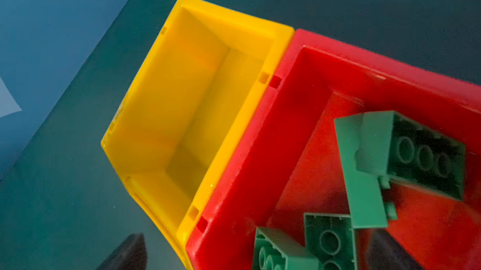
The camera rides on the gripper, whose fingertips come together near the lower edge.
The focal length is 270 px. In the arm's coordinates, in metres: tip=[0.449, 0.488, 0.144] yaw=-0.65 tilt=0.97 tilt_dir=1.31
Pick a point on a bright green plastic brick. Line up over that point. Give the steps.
Bright green plastic brick: pixel (285, 267)
Going straight down, the gripper lands at: (312, 237)
Gap right in the image ~ -0.010 m
Gap up in the image ~ -0.013 m
Image right, in the arm's axes = (cos(yaw), sin(yaw)) = (cos(-0.65), sin(-0.65)) = (0.796, -0.605)
Image up, in the arm's axes = (-sin(yaw), cos(yaw)) = (0.605, 0.796)
Move = gap right * image right + gap up * image up = -0.010 * (0.796, -0.605) + (-0.013) * (0.605, 0.796) = (-0.016, -0.004) m
Goal = tip + move = (0.449, 0.488) + (-0.016, -0.004) = (0.433, 0.484) m
Length of the move = sqrt((-0.016)**2 + (-0.004)**2) = 0.016 m
Already lined up (within 0.02 m)? 0.016 < 0.02, so yes
